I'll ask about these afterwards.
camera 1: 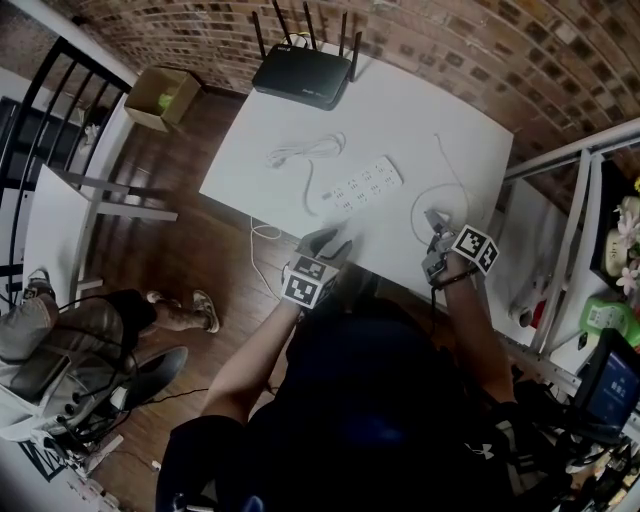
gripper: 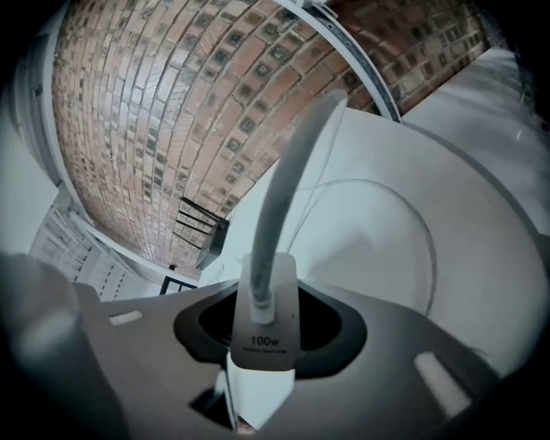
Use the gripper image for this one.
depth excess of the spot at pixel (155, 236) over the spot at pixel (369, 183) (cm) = 74.9
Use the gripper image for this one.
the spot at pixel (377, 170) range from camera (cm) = 11.8
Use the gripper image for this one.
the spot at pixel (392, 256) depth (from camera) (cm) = 7.7
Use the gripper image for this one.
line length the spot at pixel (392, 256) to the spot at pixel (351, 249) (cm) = 3.7
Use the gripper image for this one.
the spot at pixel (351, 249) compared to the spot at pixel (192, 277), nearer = spot at pixel (351, 249)
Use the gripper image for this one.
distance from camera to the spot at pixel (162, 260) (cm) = 133.3
